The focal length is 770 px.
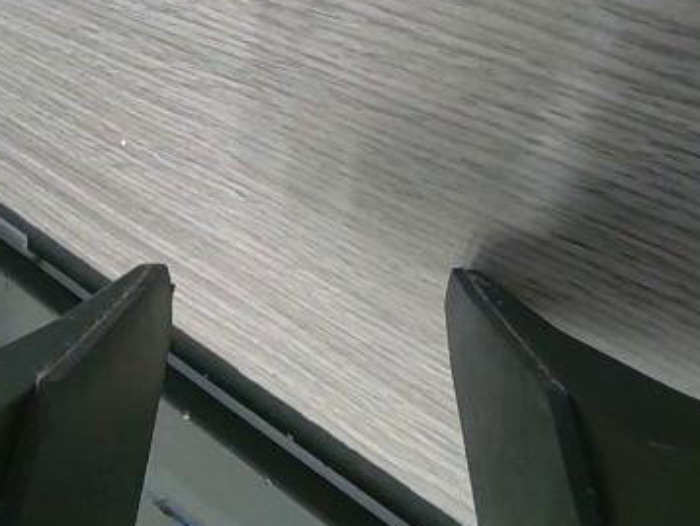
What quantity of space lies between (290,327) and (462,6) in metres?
0.10

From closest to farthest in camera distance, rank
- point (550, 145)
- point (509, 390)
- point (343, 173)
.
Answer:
point (509, 390), point (550, 145), point (343, 173)

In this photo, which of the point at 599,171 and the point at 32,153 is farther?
the point at 32,153

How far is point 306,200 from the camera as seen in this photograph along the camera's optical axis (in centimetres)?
17.0

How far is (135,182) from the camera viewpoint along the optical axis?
0.21 metres

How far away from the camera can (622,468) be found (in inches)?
2.65

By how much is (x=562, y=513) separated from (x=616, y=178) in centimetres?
5.8

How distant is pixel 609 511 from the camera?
7.1 centimetres

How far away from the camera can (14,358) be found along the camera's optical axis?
9.5 centimetres

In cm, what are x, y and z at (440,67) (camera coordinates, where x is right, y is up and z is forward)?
(1.6, 3.4, 13.1)

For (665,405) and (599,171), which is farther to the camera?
(599,171)

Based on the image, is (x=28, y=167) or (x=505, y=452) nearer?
(x=505, y=452)

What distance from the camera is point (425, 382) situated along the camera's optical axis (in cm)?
17.2

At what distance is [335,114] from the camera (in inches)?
5.99

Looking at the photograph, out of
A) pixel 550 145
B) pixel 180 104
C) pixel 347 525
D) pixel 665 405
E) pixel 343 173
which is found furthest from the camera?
pixel 347 525

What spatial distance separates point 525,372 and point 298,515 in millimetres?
158

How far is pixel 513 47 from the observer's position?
0.12 meters

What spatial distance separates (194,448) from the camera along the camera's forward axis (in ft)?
0.86

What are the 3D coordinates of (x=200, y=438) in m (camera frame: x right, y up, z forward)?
(-0.049, -0.057, 0.256)

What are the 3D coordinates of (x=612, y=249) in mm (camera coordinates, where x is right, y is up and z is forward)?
(43, 2, 128)

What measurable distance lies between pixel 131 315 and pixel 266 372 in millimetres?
96

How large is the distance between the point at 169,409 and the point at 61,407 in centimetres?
17.8

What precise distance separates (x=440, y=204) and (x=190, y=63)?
0.07 metres
